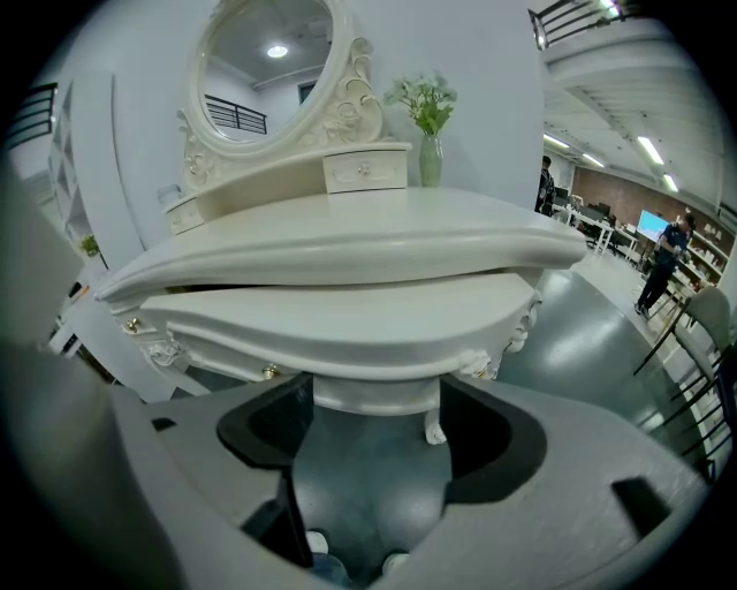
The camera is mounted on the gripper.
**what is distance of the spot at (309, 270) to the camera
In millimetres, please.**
94 millimetres

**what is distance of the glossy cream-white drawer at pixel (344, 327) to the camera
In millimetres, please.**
83 millimetres

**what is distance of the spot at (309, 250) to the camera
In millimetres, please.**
91 millimetres

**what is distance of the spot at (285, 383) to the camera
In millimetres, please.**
70 millimetres

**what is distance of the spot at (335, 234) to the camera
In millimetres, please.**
92 millimetres

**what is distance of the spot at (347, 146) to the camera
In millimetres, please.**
277 millimetres

